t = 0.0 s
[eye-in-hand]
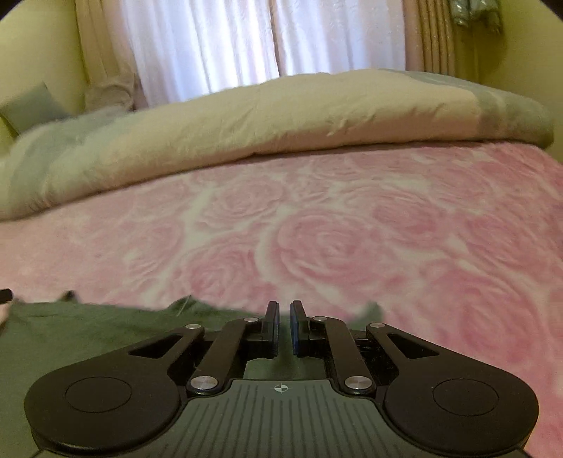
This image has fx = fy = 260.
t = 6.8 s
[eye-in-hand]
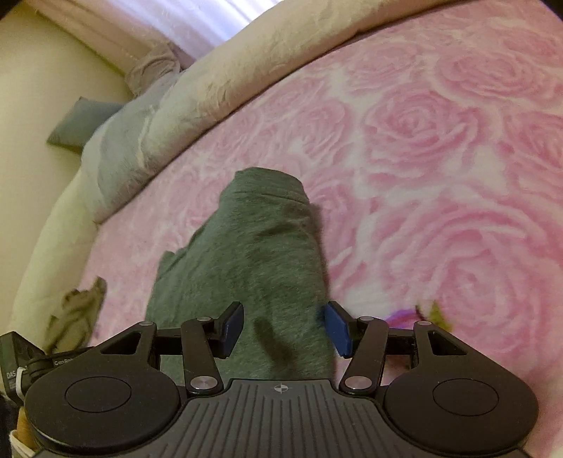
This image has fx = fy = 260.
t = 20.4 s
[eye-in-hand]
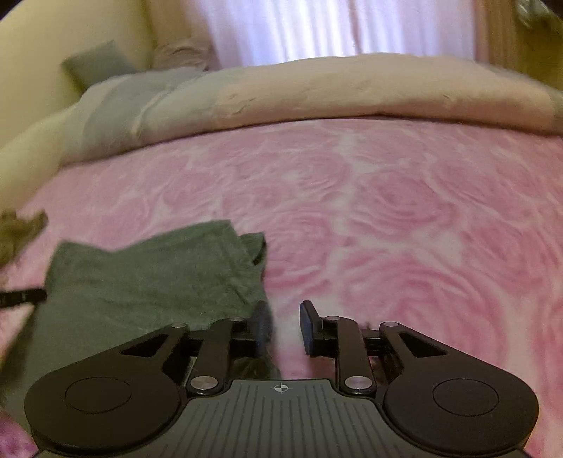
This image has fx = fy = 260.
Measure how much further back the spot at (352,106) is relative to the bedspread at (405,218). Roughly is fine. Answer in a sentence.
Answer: That's about 26cm.
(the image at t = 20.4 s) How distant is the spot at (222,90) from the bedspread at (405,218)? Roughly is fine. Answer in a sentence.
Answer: I'd say 53cm.
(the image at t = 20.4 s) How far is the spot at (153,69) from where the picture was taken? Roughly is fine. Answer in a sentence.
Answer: It's 132cm away.
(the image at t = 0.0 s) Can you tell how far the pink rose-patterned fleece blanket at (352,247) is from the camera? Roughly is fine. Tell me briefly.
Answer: Somewhere near 25cm.
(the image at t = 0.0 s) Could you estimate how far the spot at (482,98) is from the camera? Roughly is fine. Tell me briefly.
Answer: Somewhere near 39cm.
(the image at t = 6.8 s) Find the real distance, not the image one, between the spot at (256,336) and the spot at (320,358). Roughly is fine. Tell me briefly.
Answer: Close to 4cm.
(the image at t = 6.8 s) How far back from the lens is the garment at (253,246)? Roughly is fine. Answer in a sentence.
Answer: The garment at (253,246) sits about 17cm away.
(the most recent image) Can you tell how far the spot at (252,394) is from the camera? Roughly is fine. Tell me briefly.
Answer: 5cm from the camera.
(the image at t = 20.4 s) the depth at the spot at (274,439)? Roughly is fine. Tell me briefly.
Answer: Maybe 4cm.
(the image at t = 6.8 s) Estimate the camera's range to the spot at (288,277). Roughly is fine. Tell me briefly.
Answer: Approximately 16cm.
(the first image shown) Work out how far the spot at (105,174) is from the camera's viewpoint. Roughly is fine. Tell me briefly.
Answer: Looks like 48cm.
